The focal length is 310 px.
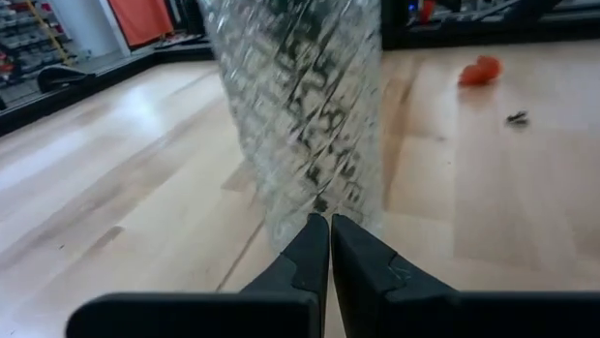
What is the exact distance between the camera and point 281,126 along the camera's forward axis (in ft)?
0.386

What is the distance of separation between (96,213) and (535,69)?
0.383 metres

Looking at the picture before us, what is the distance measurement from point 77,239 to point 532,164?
0.268 metres

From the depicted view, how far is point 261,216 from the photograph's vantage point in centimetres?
17.6

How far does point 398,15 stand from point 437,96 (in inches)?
6.33

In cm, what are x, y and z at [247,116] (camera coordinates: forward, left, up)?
(11.9, 2.0, 2.0)

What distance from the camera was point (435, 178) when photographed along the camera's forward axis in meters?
0.180

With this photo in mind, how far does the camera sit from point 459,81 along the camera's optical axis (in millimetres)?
291

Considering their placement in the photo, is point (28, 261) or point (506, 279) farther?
point (28, 261)

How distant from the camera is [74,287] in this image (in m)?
0.153

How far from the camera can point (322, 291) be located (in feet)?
0.196

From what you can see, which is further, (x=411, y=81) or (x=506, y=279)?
(x=411, y=81)

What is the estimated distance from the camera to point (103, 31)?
4.848 m

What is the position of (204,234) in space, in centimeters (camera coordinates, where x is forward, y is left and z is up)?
(17.0, 5.2, -3.6)

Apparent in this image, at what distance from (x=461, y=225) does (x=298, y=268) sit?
113 mm

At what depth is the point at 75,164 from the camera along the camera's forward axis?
10.67 inches

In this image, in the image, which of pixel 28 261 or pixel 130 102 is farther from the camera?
pixel 130 102

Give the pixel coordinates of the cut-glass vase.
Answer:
[298,102]
